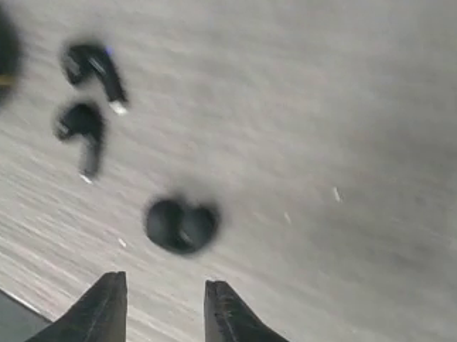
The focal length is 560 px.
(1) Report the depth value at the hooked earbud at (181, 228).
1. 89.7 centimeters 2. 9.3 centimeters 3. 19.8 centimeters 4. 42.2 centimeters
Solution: 3. 19.8 centimeters
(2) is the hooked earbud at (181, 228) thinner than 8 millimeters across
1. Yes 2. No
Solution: 2. No
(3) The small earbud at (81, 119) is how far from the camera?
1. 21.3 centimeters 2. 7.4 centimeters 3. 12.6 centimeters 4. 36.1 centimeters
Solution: 1. 21.3 centimeters
